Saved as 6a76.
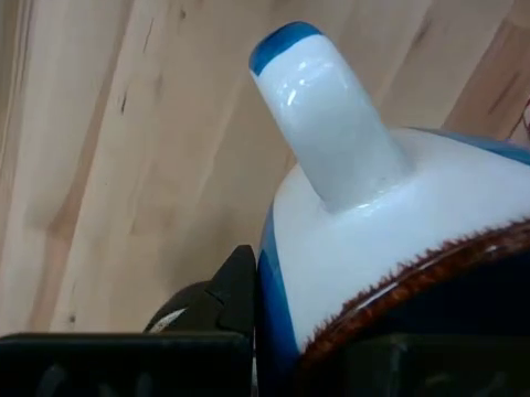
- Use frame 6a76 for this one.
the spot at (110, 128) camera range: 25.7 cm
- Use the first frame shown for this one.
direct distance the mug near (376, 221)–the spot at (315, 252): 1.2 cm
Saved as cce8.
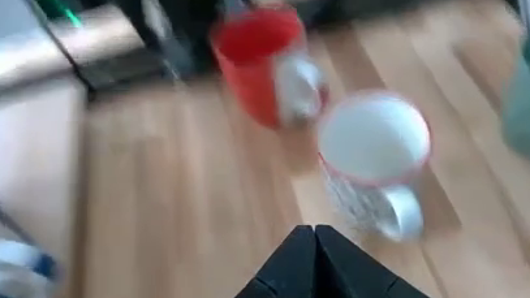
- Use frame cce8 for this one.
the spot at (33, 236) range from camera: 39.0 cm
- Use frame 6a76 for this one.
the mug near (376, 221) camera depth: 6.2 cm
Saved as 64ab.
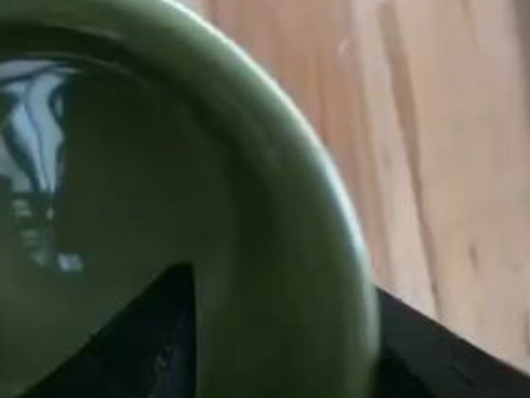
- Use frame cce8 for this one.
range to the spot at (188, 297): 36.9 cm
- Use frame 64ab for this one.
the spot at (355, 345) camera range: 7.7 cm
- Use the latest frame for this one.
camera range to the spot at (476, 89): 16.9 cm
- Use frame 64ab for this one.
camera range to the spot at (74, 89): 13.2 cm
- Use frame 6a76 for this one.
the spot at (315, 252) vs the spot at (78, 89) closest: the spot at (315, 252)
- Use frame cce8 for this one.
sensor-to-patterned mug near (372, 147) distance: 32.3 cm
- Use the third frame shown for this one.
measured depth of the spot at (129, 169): 13.8 cm
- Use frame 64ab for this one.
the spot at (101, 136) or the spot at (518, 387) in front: the spot at (518, 387)
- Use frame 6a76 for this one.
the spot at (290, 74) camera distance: 6.2 cm
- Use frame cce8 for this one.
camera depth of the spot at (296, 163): 43.5 cm
